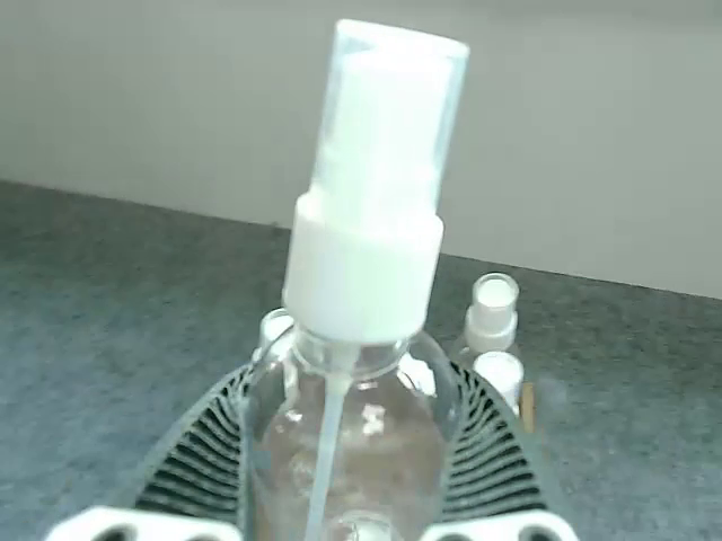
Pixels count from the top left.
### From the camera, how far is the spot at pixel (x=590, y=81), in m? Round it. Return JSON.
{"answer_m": 0.34}

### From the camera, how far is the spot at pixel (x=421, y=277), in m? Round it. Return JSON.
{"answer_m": 0.08}

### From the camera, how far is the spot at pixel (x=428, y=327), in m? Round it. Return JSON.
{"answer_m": 0.39}

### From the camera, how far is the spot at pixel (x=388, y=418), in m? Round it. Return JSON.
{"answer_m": 0.09}

